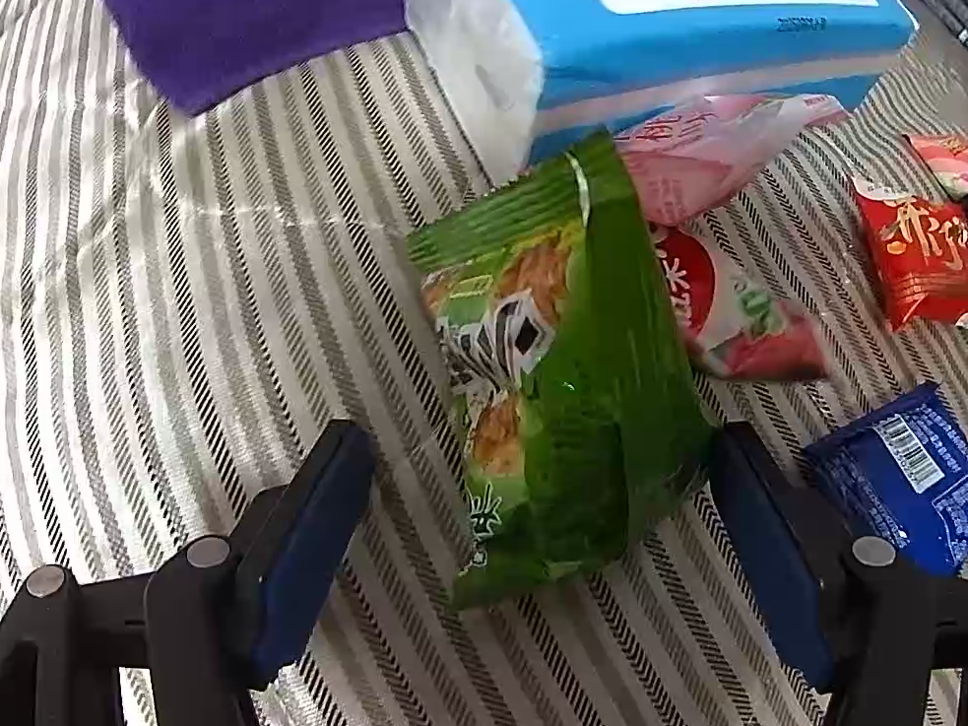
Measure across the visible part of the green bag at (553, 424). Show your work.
Actual size ≈ 7.3 cm
Endpoints: (480, 198), (600, 568)
Size in pixels = √((600 - 480)² + (568 - 198)²) = 389 px
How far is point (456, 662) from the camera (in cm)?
10.7
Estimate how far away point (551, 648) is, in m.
0.113
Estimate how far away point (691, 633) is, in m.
0.119
